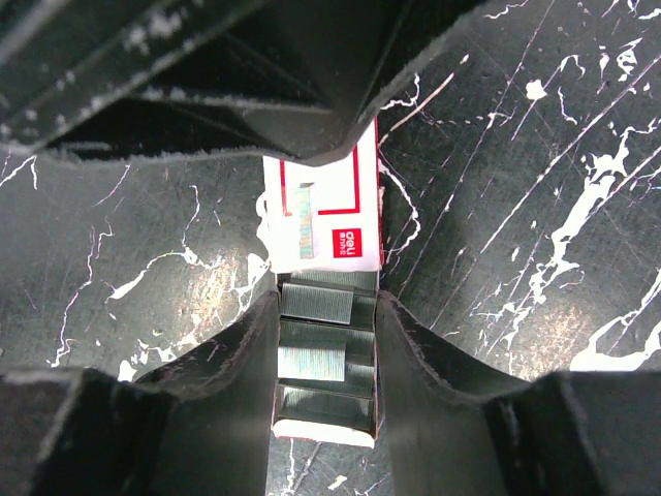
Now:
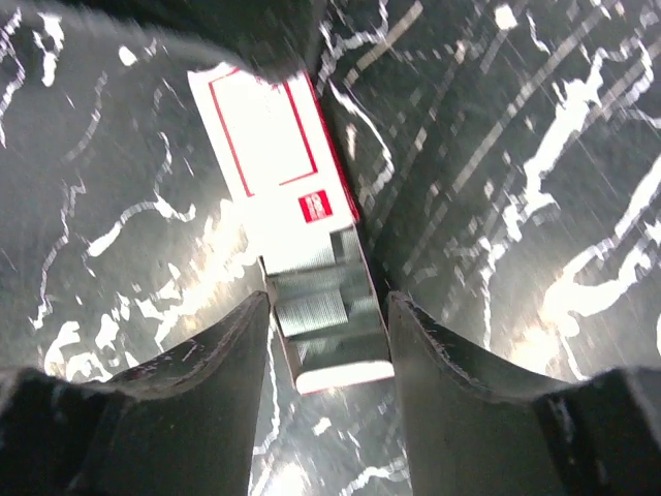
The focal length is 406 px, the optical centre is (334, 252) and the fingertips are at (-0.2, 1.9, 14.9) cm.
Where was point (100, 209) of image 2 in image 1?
[126, 255]
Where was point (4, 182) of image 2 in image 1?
[32, 223]
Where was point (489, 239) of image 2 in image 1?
[512, 300]
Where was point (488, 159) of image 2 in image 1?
[514, 224]
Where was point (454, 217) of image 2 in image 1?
[478, 278]
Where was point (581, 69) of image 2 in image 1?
[610, 144]
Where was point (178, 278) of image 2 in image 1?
[198, 325]
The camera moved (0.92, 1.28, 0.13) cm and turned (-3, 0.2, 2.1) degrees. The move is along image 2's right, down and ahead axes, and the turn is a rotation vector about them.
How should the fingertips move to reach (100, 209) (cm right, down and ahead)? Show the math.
Match in image 1: (126, 255)
Lens distortion: small
Without the rotation = (126, 255) rotated by (3, -0.2, -2.1) degrees = (124, 241)
Shift in y = 241 − 209 = 32 px
Pixels from centre = 241 − 252 = -11 px
Depth = (focal length × move down − pixels from centre × move ahead) ÷ shift = (406 × 1.28 − (-11) × 0.13) ÷ 32 = (519.68 − (-1.43)) ÷ 32 = 521.11 ÷ 32 = 16.3 cm
Right of the camera = (x − centre x) × depth ÷ focal length = (100 − 334) × 16.3 ÷ 406 = -9.4 cm
Down from the camera = (y − centre y) × depth ÷ focal length = (209 − 252) × 16.3 ÷ 406 = -1.7 cm
Offset = (right, down, depth) − fingertips = (-9.4, -1.7, 16.3) − (-0.2, 1.9, 14.9) = (-9.2, -3.6, 1.4) cm
Would closing now pinch that exact spot? no
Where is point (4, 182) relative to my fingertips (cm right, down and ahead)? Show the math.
Match in image 1: (32, 223)
Lens distortion: small
Without the rotation = (32, 223) rotated by (3, -0.2, -2.1) degrees = (27, 213)
Shift in y = 213 − 182 = 31 px
Pixels from centre = 213 − 252 = -39 px
Depth = (focal length × move down − pixels from centre × move ahead) ÷ shift = (406 × 1.28 − (-39) × 0.13) ÷ 31 = (519.68 − (-5.07)) ÷ 31 = 524.75 ÷ 31 = 16.9 cm
Right of the camera ≈ -13.9 cm
Down from the camera ≈ -3.0 cm
Offset = (right, down, depth) − fingertips = (-13.9, -3.0, 16.9) − (-0.2, 1.9, 14.9) = (-13.7, -4.9, 2.0) cm
Would closing now pinch that exact spot? no
